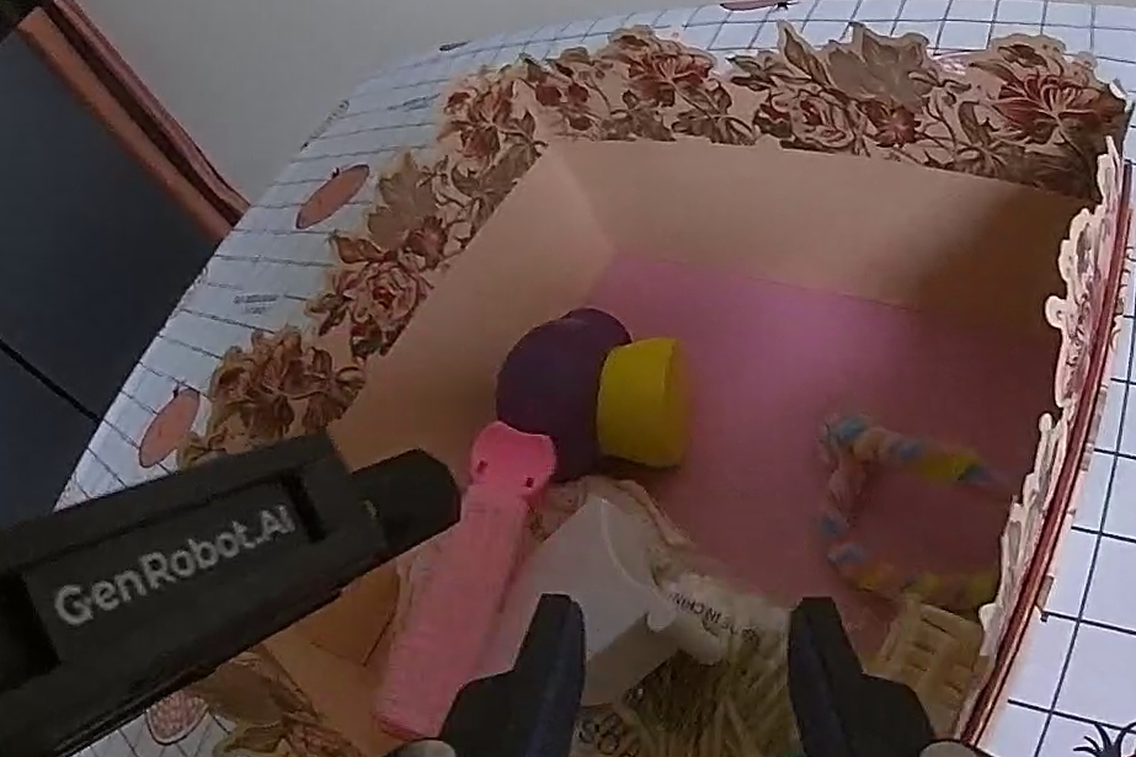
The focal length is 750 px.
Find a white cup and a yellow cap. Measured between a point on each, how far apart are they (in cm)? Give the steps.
White cup: at (598, 585), depth ≈ 20.4 cm
Yellow cap: at (648, 412), depth ≈ 24.2 cm
Gap in the image plane ≈ 4.9 cm
Depth gap = 24.2 - 20.4 = 3.8 cm
Straight-line distance = √(gap in the image plane² + depth gap²) = √(4.9² + 3.8²) = 6.2 cm
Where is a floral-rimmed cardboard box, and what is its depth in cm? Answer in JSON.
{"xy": [789, 92], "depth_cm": 21.6}
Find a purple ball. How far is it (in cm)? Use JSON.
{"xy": [549, 382], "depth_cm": 24.6}
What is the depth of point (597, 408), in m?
0.244
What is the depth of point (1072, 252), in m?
0.120
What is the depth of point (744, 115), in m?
0.233
